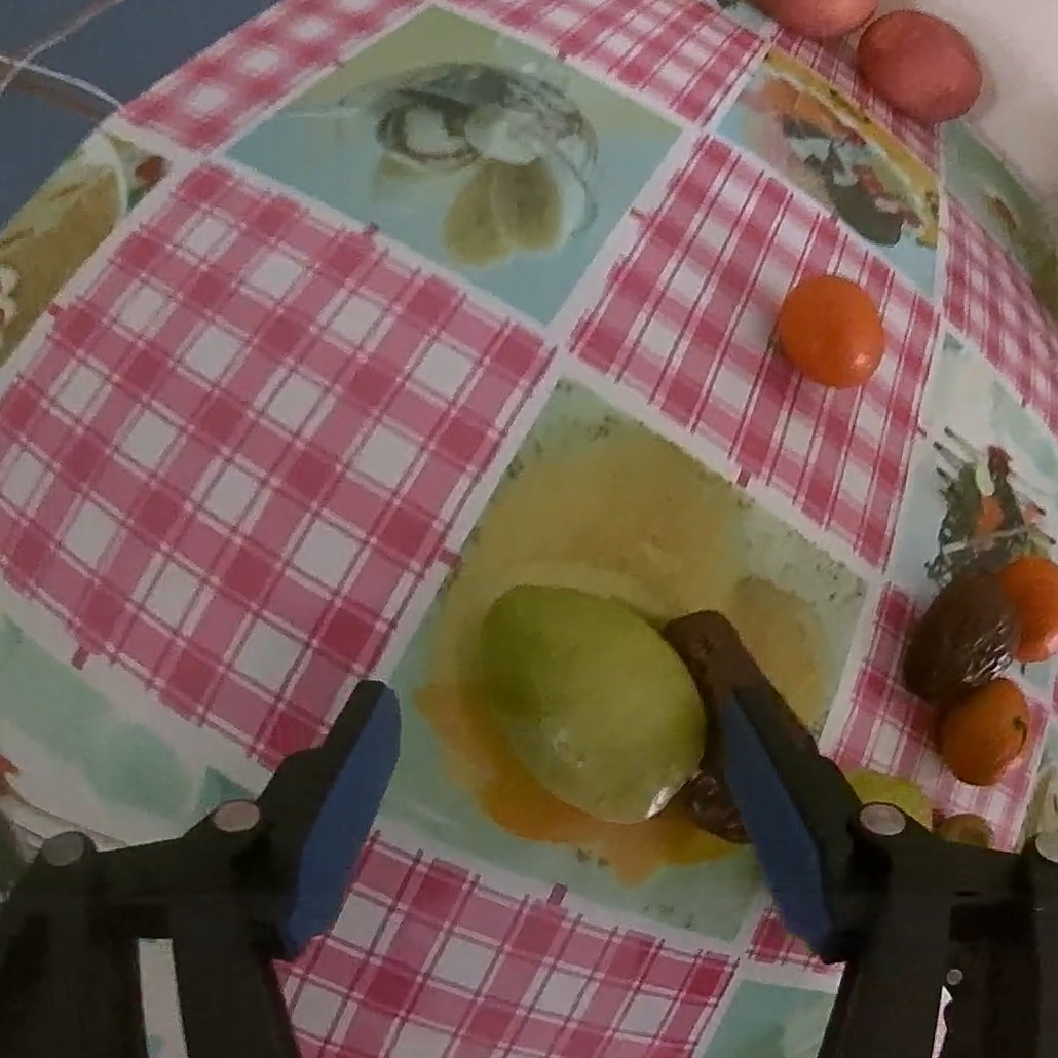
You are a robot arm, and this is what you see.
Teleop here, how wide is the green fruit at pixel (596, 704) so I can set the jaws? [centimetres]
3.6 centimetres.
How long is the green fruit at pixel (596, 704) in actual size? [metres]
0.051 metres.
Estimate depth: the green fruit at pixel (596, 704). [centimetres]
10.9 centimetres.
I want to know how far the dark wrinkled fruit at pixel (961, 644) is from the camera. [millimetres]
156 millimetres.
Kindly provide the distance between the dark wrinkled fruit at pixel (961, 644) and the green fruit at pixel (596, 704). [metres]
0.122 metres.
